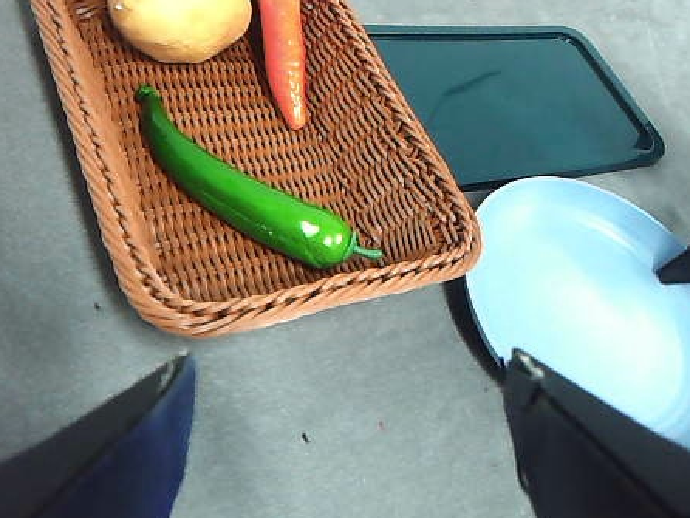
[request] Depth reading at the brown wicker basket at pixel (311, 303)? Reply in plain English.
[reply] 32.5 centimeters, roughly.
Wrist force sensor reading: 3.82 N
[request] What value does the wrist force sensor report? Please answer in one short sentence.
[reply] The wrist force sensor reports 3.82 N.
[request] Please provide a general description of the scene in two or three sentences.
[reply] A brown woven basket holding a long green vegetable, an orange-red carrot and a yellowish potato-like item rests on a grey surface. A dark green tray and a round light blue plate lie beside the basket. The dark fingers of a gripper are visible at the bottom of the view.
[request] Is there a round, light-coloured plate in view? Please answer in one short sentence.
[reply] Yes, a round, light-coloured plate is in view.
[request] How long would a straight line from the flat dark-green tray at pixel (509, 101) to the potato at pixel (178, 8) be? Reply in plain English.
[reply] My estimate is 28.0 centimeters.
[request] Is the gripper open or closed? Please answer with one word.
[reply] Open
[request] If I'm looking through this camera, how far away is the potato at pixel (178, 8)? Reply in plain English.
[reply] Its depth is about 39.7 centimeters.
